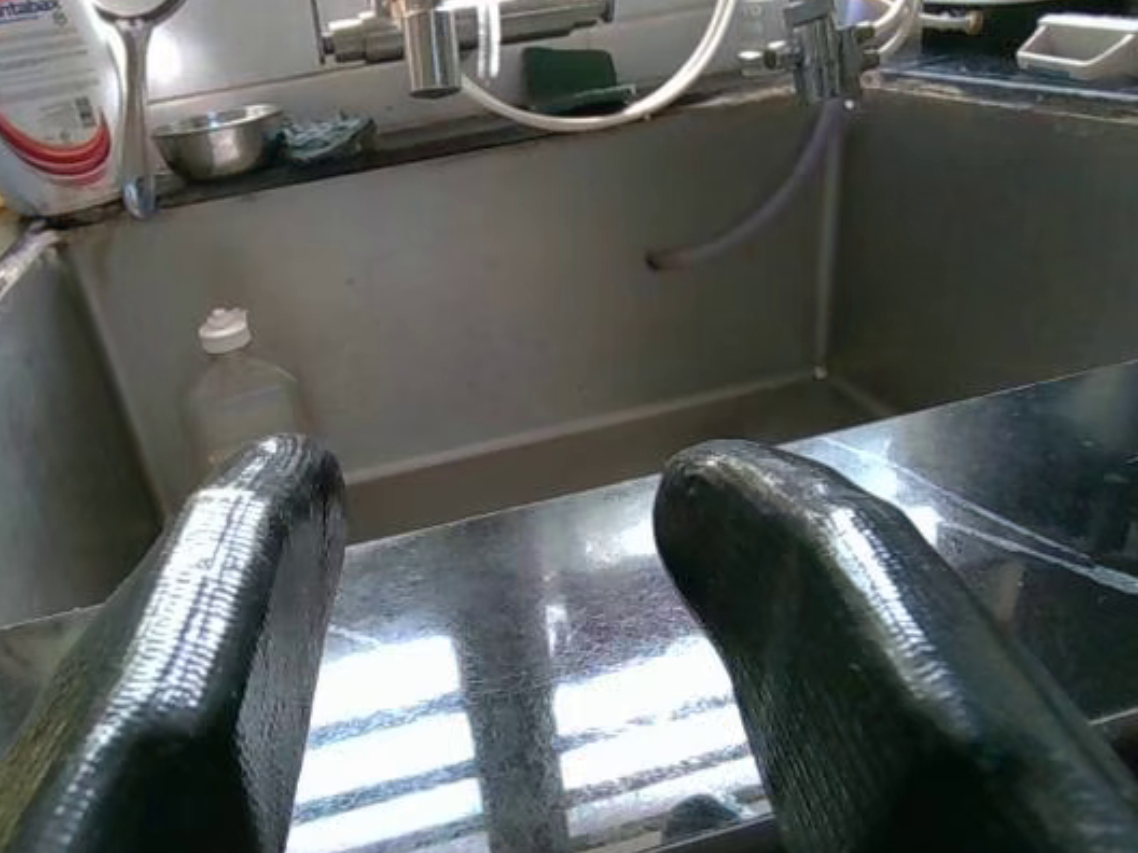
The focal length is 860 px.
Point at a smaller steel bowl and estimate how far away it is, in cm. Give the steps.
Location: (205, 147)
Edges: (162, 156), (278, 133)
Apparent size = √((278 - 162)² + (156 - 133)²) = 118 px
True size ≈ 7.3 cm
Distance = focal length × true size / apparent size = 860 × 7.3 / 118 = 53.2 cm
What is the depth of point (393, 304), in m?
0.59
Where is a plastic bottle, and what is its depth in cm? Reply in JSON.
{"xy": [29, 70], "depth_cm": 48.7}
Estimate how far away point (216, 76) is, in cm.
55.5
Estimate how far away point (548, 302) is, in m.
0.61
